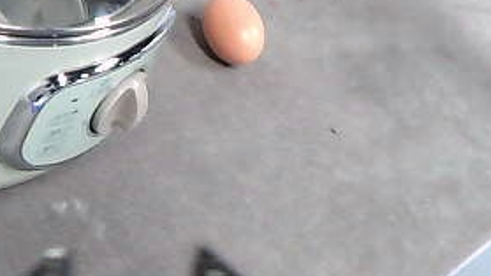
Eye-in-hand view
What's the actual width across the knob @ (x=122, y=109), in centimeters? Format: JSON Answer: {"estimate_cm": 3.4}
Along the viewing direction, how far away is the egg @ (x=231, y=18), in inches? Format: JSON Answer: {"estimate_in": 23.0}
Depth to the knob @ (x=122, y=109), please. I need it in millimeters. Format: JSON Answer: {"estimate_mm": 400}
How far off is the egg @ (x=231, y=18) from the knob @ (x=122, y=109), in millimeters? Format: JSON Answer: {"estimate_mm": 212}
